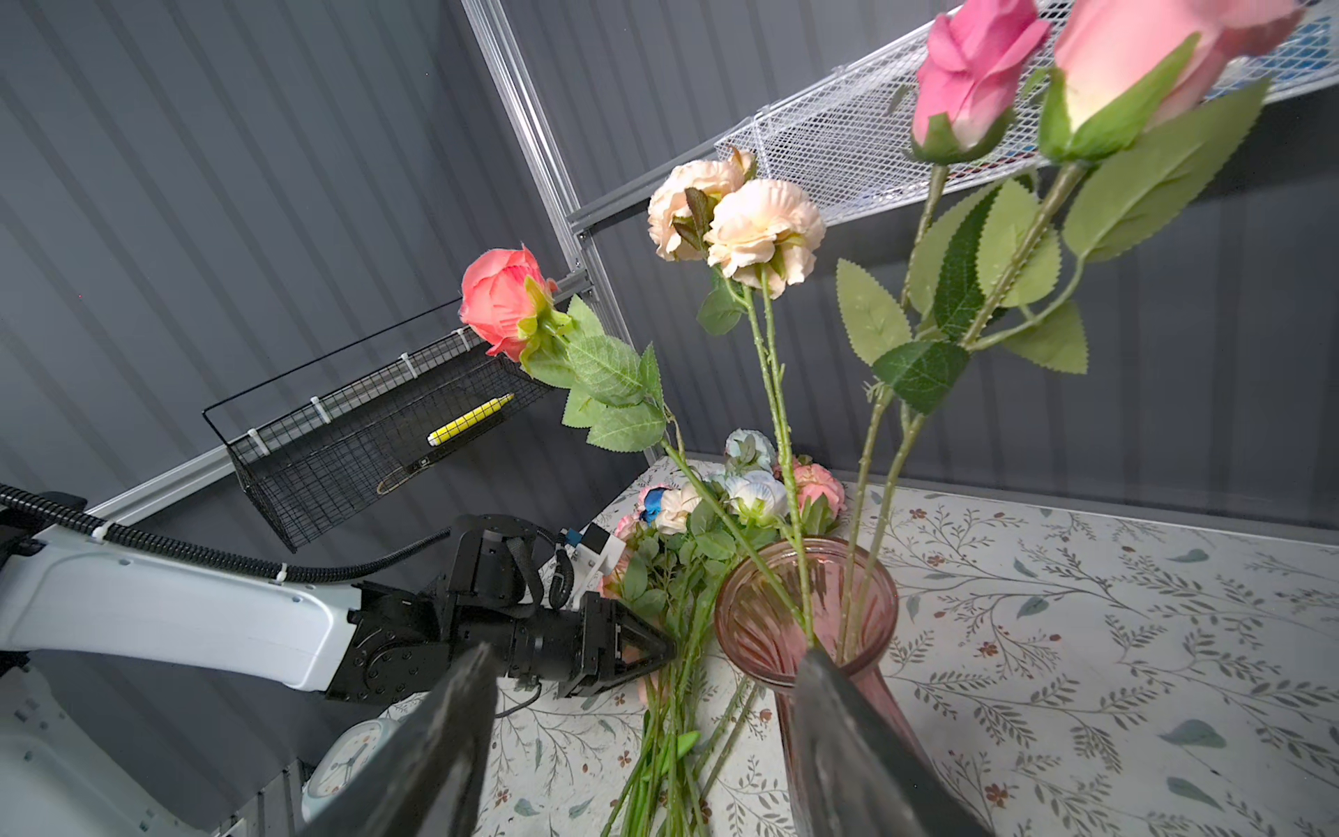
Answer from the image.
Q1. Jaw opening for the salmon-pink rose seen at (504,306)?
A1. The salmon-pink rose seen at (504,306): about 0.055 m.

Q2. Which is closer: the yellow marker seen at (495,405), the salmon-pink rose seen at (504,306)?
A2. The nearer one is the salmon-pink rose.

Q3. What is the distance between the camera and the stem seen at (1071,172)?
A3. About 0.172 m.

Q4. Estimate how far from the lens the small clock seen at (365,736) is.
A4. Roughly 0.571 m from the viewpoint.

